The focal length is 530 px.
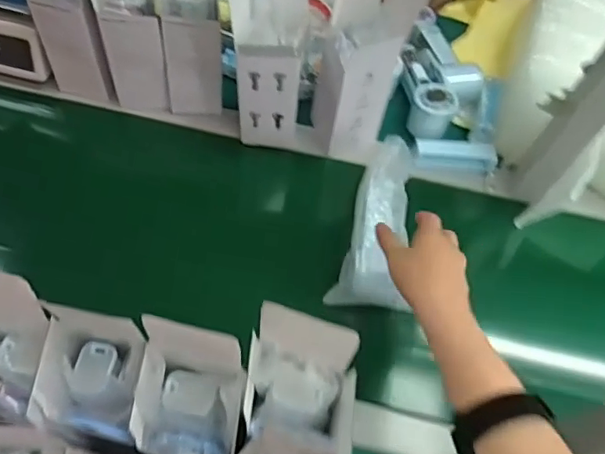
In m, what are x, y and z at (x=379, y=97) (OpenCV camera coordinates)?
(0.095, -0.160, 0.661)

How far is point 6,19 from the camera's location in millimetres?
683

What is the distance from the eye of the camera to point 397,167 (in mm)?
662

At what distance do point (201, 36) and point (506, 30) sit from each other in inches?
19.30

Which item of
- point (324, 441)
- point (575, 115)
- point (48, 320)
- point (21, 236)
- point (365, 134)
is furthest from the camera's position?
point (21, 236)

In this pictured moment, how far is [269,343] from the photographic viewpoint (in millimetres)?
414

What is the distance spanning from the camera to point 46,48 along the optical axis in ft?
2.207

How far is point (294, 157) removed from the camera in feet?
2.608

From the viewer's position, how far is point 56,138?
0.947 m

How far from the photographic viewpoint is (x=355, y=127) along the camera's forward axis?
26.99 inches

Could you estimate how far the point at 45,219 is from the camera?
0.994 metres

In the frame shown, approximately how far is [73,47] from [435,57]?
1.661 ft

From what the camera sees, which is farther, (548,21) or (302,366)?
(548,21)

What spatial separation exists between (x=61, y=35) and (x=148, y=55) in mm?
119

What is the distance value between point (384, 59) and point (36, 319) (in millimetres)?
446

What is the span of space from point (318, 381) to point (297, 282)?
1.467 ft

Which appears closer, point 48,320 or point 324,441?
point 48,320

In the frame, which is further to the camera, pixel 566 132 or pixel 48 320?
pixel 566 132

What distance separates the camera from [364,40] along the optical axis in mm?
603

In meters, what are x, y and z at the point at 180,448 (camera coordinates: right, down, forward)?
(-0.094, 0.169, 0.407)

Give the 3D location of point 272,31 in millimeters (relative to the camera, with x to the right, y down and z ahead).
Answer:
(-33, -214, 576)

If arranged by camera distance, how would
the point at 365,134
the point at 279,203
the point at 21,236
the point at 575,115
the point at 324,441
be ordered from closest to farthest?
the point at 324,441, the point at 575,115, the point at 365,134, the point at 279,203, the point at 21,236

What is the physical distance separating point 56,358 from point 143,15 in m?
0.423
